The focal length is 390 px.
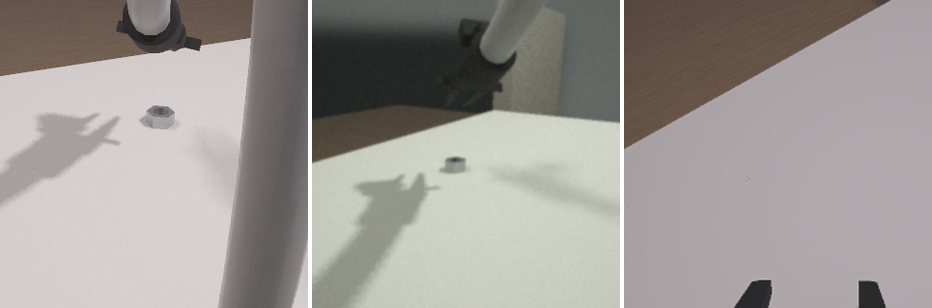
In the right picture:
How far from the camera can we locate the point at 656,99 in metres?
1.836

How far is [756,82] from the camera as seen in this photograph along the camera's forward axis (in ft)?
1.324

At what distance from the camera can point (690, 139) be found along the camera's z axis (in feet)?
1.201

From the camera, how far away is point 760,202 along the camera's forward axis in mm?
299

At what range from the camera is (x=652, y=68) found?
6.620 ft

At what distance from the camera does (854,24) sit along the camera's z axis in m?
0.440
